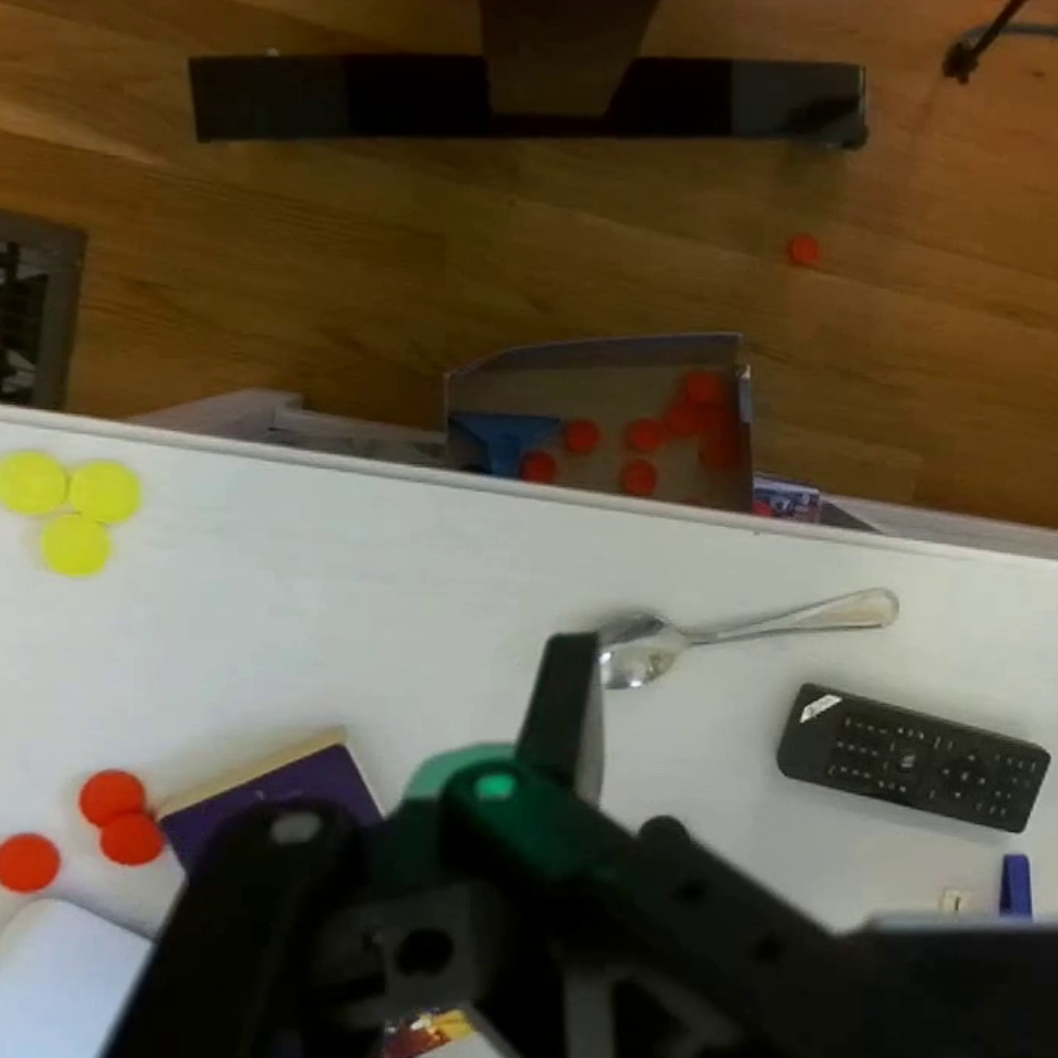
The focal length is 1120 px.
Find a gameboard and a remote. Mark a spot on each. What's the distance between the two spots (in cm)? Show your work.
Gameboard: pixel (1014, 886), depth: about 69.9 cm
Remote: pixel (915, 756), depth: about 65.4 cm
Gap across the image: about 11.4 cm
Depth gap = 69.9 - 65.4 = 4.5 cm
Straight-line distance = sqrt(gap across the image^2 + depth gap^2) = sqrt(11.4^2 + 4.5^2) = 12.3 cm
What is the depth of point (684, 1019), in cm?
8.4
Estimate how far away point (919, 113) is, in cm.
129.5
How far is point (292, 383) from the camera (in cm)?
124.7
